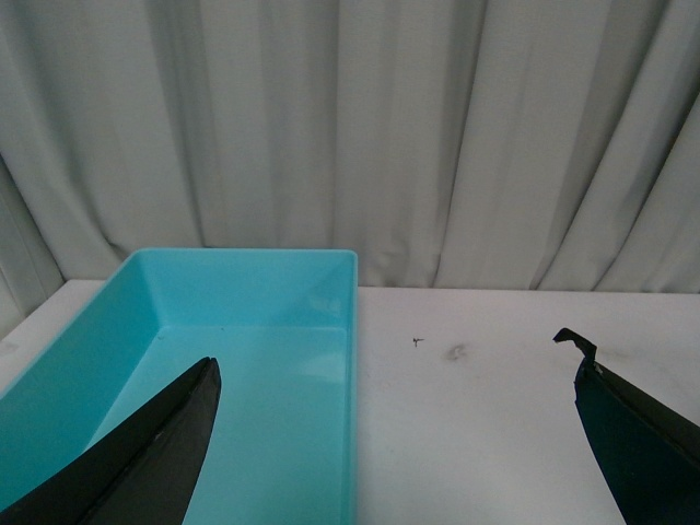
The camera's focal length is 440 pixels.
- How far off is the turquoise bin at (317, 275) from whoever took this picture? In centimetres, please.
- Maybe 48.3 centimetres.
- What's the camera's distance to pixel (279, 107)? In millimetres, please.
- Somewhere near 453 millimetres.
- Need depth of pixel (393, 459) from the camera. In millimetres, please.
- Estimated at 376 millimetres.
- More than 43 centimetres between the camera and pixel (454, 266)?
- yes
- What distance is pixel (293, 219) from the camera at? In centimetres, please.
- 53.6 centimetres from the camera.
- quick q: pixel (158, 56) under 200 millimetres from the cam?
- no
